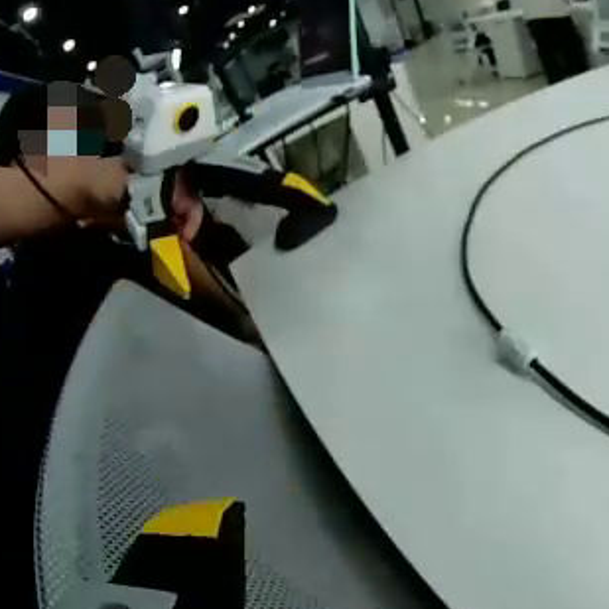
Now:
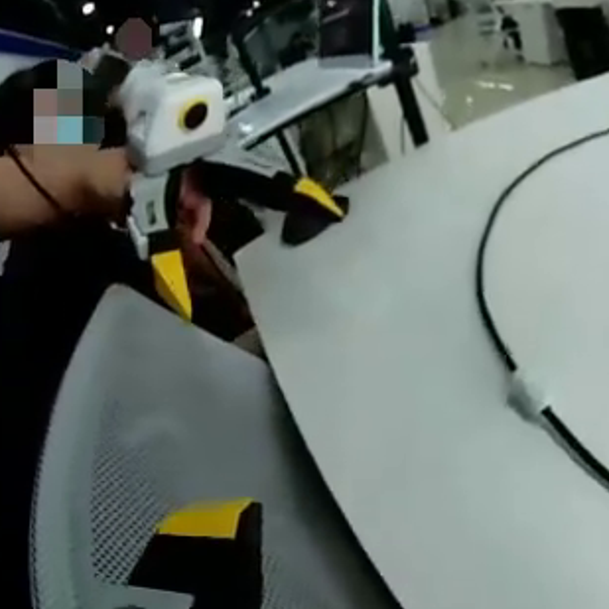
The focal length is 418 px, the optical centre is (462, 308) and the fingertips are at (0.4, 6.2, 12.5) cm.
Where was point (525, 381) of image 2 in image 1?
[511, 338]
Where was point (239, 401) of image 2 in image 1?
[240, 393]
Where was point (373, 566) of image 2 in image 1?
[383, 538]
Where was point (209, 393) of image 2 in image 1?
[211, 387]
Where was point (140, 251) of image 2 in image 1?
[139, 241]
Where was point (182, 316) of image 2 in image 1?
[182, 303]
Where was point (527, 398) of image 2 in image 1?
[515, 353]
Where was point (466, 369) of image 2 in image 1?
[456, 339]
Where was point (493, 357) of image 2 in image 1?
[481, 323]
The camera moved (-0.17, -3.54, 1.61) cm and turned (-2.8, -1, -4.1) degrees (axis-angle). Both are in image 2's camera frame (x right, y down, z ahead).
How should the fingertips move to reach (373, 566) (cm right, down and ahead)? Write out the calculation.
In image 1: (383, 538)
Lens distortion: too large to triangulate
Estimated depth ≈ 22.7 cm
Right of the camera ≈ -5.7 cm
Down from the camera ≈ 16.6 cm
From the fingertips = (right, down, depth) − fingertips = (-5.7, 16.6, 22.7) − (0.4, 6.2, 12.5) = (-6.1, 10.4, 10.2) cm
Between the fingers? no
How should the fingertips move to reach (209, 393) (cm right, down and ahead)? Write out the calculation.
In image 1: (211, 387)
Lens distortion: too large to triangulate
Estimated depth ≈ 27.8 cm
Right of the camera ≈ -19.7 cm
Down from the camera ≈ 6.6 cm
From the fingertips = (right, down, depth) − fingertips = (-19.7, 6.6, 27.8) − (0.4, 6.2, 12.5) = (-20.1, 0.4, 15.3) cm
Between the fingers? no
